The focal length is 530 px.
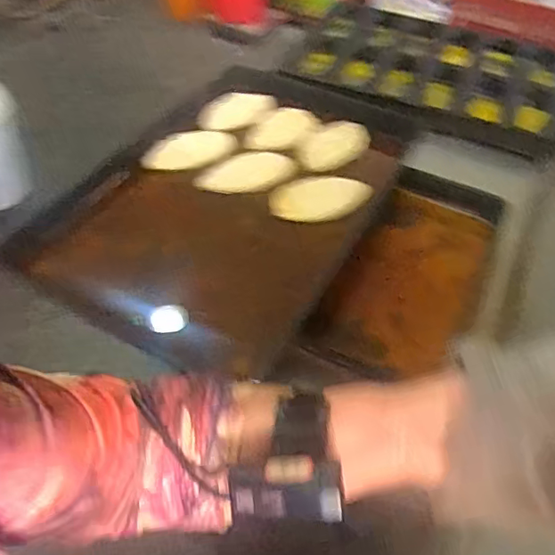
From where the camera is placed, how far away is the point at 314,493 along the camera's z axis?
0.310 m

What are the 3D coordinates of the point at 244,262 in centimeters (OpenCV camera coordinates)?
(-4.9, -2.3, 80.3)

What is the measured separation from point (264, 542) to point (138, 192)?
765mm

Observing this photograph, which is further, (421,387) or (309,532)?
(309,532)

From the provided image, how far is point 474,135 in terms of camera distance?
102.9cm

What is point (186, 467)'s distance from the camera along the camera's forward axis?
0.350m

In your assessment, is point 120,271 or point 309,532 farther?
point 309,532

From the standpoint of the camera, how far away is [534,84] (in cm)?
117.1

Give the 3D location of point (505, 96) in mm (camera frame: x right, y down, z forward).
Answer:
(507, -402, 1178)

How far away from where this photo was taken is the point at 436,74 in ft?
3.943

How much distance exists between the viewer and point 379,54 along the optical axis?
1293mm

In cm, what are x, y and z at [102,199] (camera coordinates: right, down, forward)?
(-26.8, -11.9, 82.2)

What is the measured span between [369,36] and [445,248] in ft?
2.255

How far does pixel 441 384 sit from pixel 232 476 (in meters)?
0.145

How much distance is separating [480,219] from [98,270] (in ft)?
2.016

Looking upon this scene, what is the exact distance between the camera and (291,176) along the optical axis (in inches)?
33.90

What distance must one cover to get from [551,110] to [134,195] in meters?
0.904

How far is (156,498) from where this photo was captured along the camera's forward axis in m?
0.353

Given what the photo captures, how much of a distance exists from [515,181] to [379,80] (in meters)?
0.375

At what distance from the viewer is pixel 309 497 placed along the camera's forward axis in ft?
1.017

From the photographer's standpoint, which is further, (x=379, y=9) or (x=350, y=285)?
(x=379, y=9)

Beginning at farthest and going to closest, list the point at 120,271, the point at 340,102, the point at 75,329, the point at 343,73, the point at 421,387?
1. the point at 343,73
2. the point at 340,102
3. the point at 120,271
4. the point at 75,329
5. the point at 421,387

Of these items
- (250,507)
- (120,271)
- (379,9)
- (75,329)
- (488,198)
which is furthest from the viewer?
(379,9)
